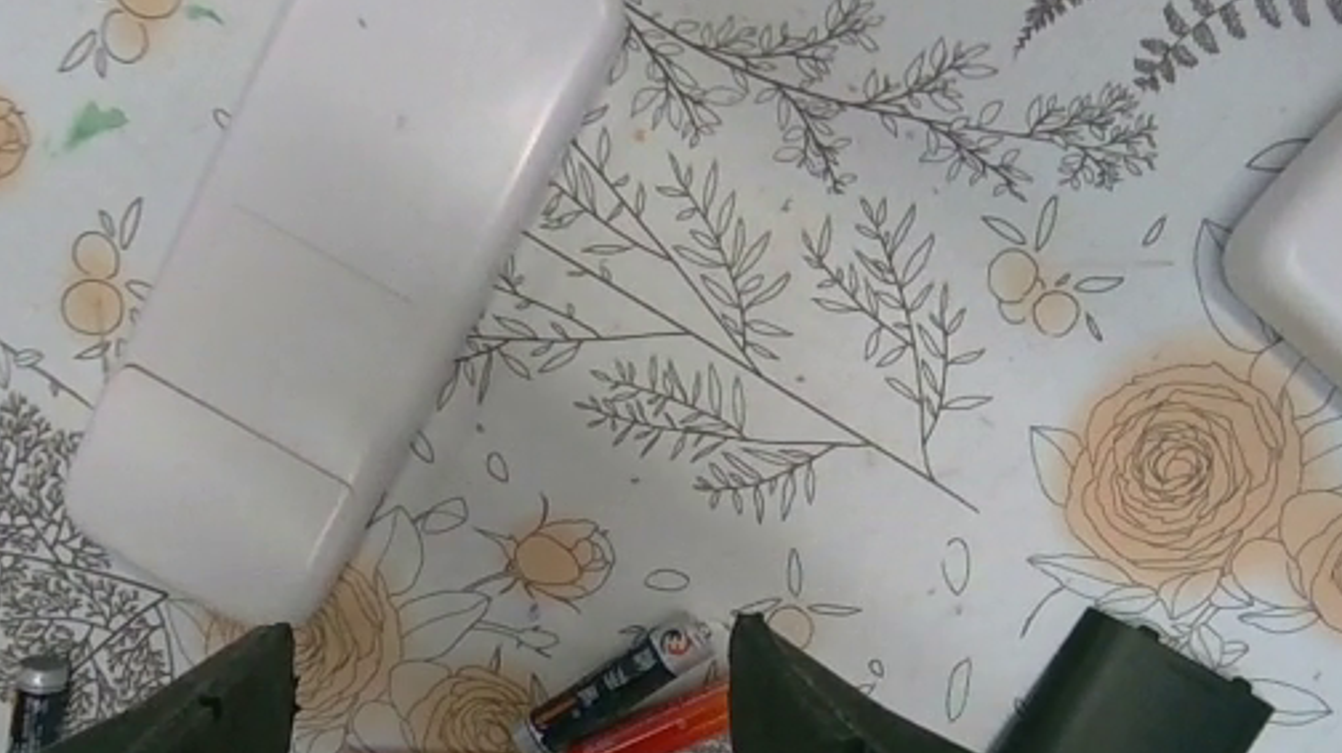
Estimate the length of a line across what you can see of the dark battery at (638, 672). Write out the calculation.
Real size ~ 4.0 cm
Edge pixels: (531, 744), (706, 628)
Apparent size = sqrt((706 - 531)**2 + (744 - 628)**2) = 210 px
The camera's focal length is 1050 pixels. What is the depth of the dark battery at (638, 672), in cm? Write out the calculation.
Distance from the camera = focal length * real size / apparent size = 1050 * 4.0 / 210 = 20.0 cm
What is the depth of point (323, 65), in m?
0.18
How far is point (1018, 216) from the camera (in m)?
0.19
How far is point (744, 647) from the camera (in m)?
0.14
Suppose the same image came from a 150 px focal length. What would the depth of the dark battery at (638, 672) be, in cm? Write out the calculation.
Distance from the camera = focal length * real size / apparent size = 150 * 4.0 / 210 = 2.9 cm
